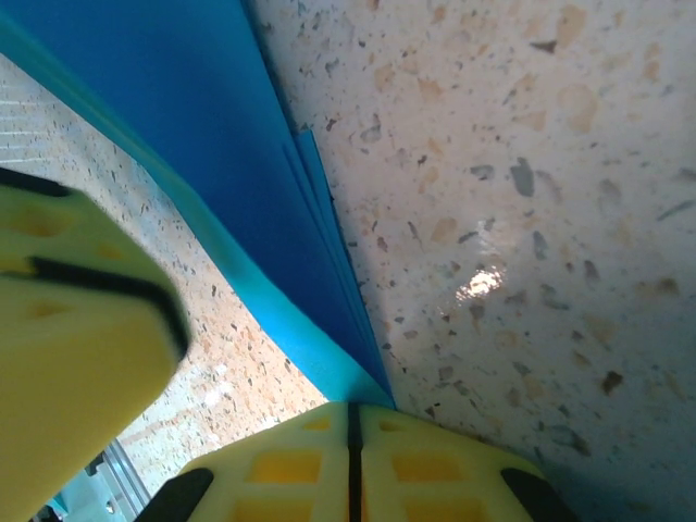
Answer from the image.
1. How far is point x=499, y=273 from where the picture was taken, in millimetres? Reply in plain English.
Measured from the camera, point x=499, y=273 is 63 mm away.
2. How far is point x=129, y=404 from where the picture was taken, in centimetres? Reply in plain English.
From the viewpoint of this photo, point x=129, y=404 is 6.2 cm away.
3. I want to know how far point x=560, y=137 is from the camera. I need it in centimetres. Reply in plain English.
In this image, the depth of point x=560, y=137 is roughly 5.3 cm.
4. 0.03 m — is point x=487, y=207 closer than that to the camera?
no
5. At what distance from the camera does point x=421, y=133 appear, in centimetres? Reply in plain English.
The z-distance from the camera to point x=421, y=133 is 6.6 cm.
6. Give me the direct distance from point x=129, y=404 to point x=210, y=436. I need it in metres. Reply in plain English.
The straight-line distance between point x=129, y=404 and point x=210, y=436 is 0.109 m.
